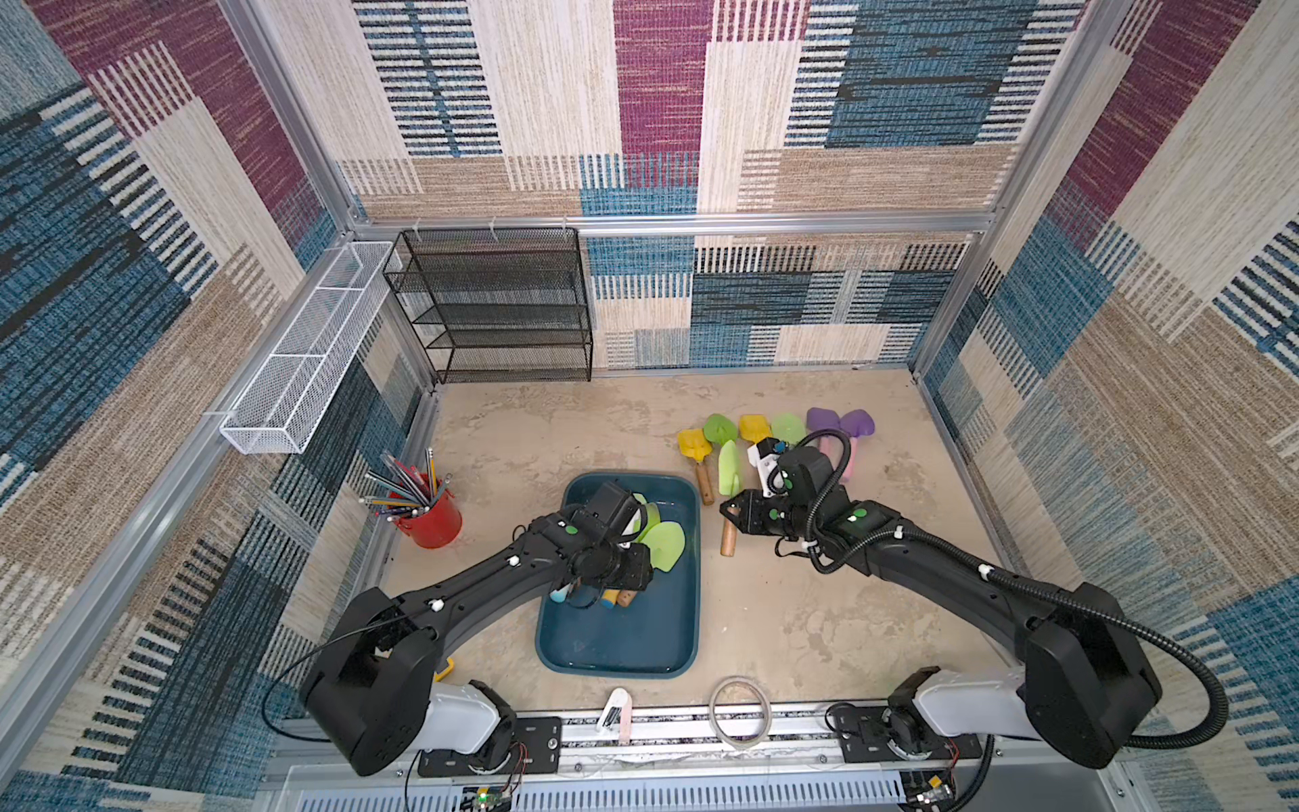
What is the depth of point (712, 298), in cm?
112.6
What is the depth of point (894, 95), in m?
0.809
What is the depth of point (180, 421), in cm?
61.5
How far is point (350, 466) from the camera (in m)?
0.954
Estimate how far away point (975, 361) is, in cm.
106.2
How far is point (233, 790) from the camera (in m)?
0.684
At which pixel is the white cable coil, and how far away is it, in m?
(737, 746), 0.746 m
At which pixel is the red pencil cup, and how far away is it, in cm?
(440, 525), 97.3 cm
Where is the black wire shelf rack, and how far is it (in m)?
(480, 303), 1.110 m
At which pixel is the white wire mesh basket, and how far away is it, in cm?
(282, 407), 71.8 cm
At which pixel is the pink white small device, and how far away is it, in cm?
(616, 720), 75.8 cm
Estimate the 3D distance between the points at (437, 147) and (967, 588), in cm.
97.7
